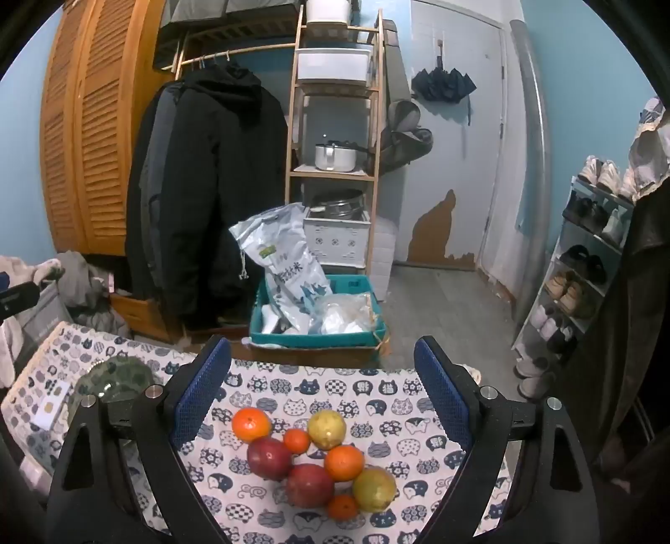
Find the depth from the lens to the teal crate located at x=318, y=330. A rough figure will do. Roughly 66 centimeters
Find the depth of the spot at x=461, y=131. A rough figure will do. Roughly 131 centimeters
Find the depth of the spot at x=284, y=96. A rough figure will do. Roughly 91 centimeters
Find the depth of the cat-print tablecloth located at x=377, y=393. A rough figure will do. Roughly 45 centimeters
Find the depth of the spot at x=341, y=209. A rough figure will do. Roughly 92 centimeters
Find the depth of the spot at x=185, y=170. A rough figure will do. Roughly 58 centimeters
